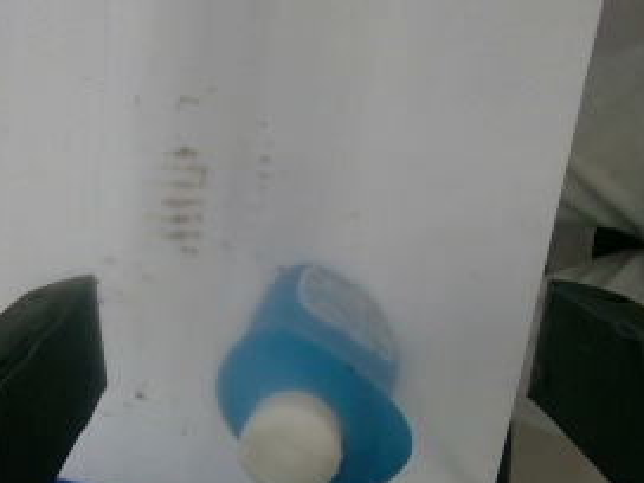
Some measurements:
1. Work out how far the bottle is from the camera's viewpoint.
Relative to the camera, the bottle sits at a depth of 0.182 m.
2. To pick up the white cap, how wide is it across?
Edge to edge, the white cap spans 0.032 m.
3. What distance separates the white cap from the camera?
Measured from the camera, the white cap is 0.159 m away.
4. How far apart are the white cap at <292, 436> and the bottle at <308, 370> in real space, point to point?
The white cap at <292, 436> and the bottle at <308, 370> sit about 0.029 m from each other.
